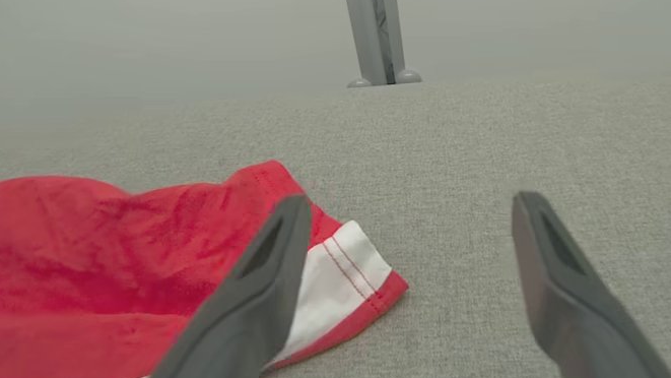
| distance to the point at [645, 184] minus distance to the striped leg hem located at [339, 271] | 0.043 meters |
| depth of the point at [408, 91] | 0.418 meters |
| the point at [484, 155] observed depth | 0.306 meters |
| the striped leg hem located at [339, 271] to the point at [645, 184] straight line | 0.179 meters |
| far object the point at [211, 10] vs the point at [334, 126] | the point at [211, 10] |
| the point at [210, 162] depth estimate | 0.361 meters |
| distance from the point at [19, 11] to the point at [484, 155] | 0.751 meters |
